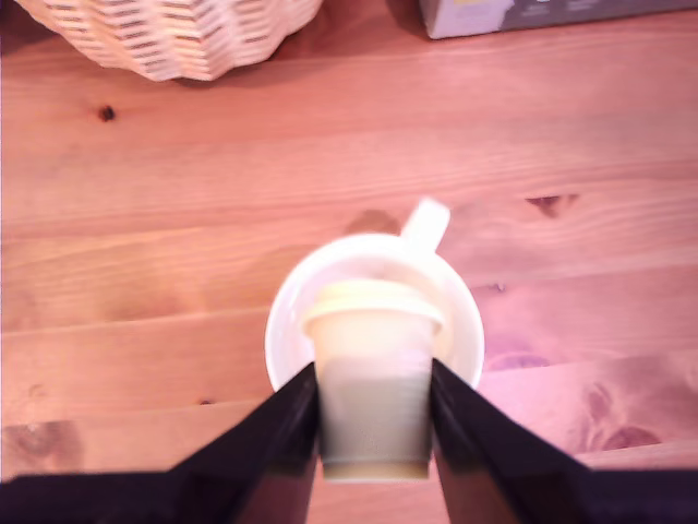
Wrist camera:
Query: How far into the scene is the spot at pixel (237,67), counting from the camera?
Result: 29cm.
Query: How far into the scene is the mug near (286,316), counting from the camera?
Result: 19cm.
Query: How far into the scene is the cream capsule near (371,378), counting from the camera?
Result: 11cm.
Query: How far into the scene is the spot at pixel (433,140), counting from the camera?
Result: 28cm.
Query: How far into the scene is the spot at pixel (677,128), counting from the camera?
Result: 29cm.
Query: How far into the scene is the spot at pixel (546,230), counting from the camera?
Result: 28cm.
